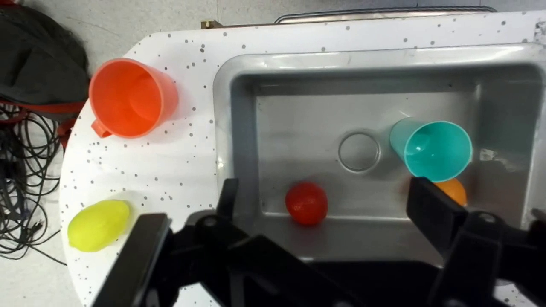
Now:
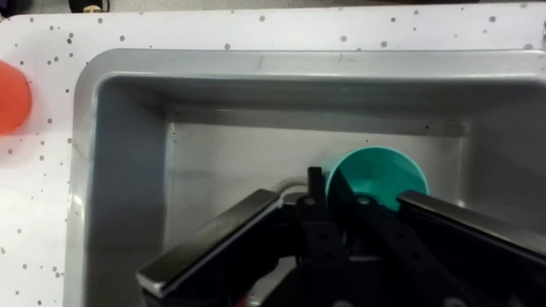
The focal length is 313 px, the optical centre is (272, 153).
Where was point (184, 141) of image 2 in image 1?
[269, 110]
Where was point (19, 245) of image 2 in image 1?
[183, 193]
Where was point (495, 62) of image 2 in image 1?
[503, 51]
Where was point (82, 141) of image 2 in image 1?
[221, 121]
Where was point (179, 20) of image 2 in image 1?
[286, 31]
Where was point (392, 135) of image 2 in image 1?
[425, 93]
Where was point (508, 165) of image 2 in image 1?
[507, 112]
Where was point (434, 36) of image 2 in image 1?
[465, 35]
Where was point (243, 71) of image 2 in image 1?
[334, 65]
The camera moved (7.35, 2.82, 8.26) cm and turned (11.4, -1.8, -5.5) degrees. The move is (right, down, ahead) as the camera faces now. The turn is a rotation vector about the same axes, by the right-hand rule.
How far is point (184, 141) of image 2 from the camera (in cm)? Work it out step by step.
Match in image 1: (269, 110)
Lens distortion: small
Corrected for the turn = (269, 110) rotated by (-11.4, 1.8, 5.5) degrees = (280, 173)
Parallax in x = 280 − 184 = 96 px
Pixels from centre = 280 − 272 = 8 px
Depth = (focal length × move right − pixels from centre × move ahead) ÷ parallax = (313 × 7.35 − 8 × 8.26) ÷ 96 = (2300.55 − 66.08) ÷ 96 = 2234.47 ÷ 96 = 23.3 cm
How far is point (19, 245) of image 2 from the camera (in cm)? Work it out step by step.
Match in image 1: (183, 193)
Lens distortion: small
Corrected for the turn = (183, 193) rotated by (-11.4, 1.8, 5.5) degrees = (183, 249)
Parallax in x = 183 − 19 = 164 px
Pixels from centre = 183 − 272 = -89 px
Depth = (focal length × move right − pixels from centre × move ahead) ÷ parallax = (313 × 7.35 − (-89) × 8.26) ÷ 164 = (2300.55 − (-735.14)) ÷ 164 = 3035.69 ÷ 164 = 18.5 cm
